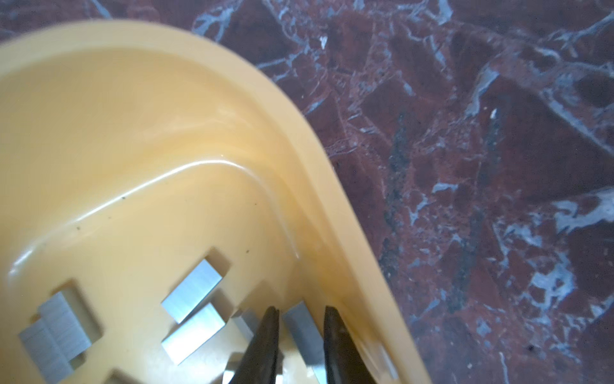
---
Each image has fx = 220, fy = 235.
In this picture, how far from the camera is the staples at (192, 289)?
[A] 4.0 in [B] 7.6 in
[A] 4.0 in
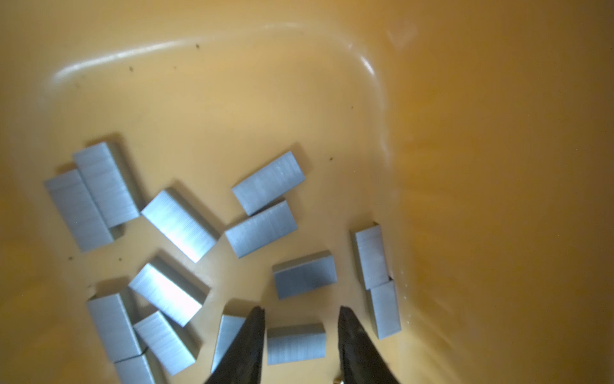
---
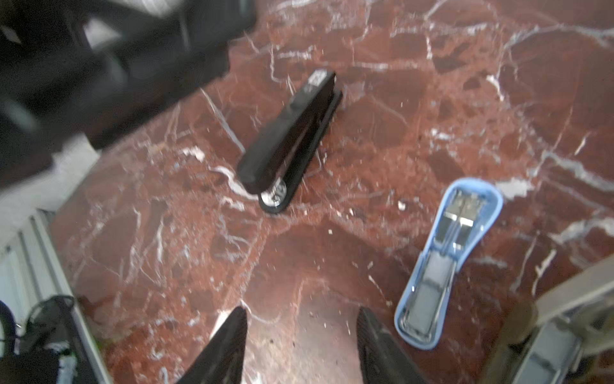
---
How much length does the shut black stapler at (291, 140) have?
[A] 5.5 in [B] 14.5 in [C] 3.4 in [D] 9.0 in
[A] 5.5 in
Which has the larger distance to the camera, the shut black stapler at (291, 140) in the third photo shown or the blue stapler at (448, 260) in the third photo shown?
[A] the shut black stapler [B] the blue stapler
[A] the shut black stapler
